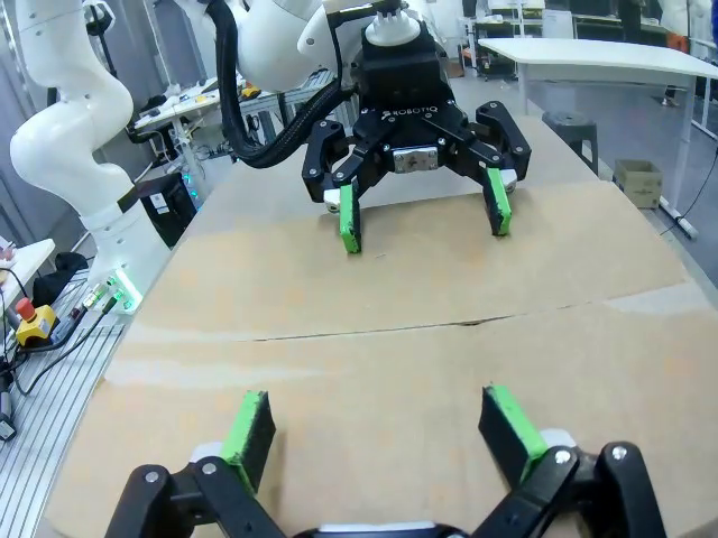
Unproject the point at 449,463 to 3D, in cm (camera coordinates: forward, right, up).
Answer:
(13.0, 3.1, -6.4)

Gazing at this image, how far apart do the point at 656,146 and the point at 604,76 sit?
1649mm

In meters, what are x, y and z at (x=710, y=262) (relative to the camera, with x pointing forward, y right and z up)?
(1.290, 1.520, 0.072)

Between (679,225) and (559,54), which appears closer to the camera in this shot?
(559,54)

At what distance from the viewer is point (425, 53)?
24.0cm

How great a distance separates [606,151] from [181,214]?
8.361 feet

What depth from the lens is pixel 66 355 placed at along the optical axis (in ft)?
1.991

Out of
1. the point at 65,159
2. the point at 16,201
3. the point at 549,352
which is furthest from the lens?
the point at 16,201

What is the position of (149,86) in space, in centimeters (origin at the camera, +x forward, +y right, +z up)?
(330.9, -207.1, 189.4)

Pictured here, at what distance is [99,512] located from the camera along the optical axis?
12.8 cm

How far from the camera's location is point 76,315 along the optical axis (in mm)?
669

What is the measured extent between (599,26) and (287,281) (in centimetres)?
621.8

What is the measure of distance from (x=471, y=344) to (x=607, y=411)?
65 millimetres

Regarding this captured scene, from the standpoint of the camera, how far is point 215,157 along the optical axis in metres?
2.094

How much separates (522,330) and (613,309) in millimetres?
48

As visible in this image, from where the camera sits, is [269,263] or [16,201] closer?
[269,263]

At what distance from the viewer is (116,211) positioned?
566 millimetres

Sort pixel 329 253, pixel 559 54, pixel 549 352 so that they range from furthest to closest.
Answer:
1. pixel 559 54
2. pixel 329 253
3. pixel 549 352

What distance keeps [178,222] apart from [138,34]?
105.15 inches

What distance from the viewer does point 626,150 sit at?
2.154 metres

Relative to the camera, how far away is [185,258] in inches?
10.55

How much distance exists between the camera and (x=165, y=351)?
20.0 centimetres

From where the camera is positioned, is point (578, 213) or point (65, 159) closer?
point (578, 213)
